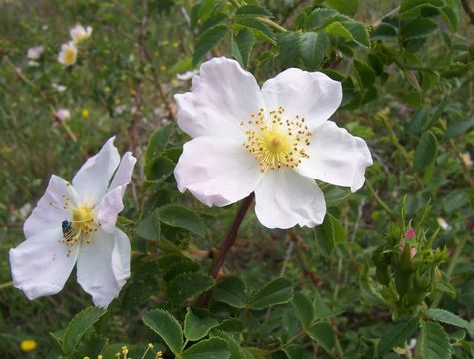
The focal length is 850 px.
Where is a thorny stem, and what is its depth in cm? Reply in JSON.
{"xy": [228, 243], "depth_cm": 22.3}
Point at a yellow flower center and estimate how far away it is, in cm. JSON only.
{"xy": [276, 139], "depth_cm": 22.0}
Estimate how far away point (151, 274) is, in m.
0.226
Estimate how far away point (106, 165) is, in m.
0.219
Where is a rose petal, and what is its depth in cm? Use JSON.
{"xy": [219, 100], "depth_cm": 21.3}
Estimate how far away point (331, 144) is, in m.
0.214
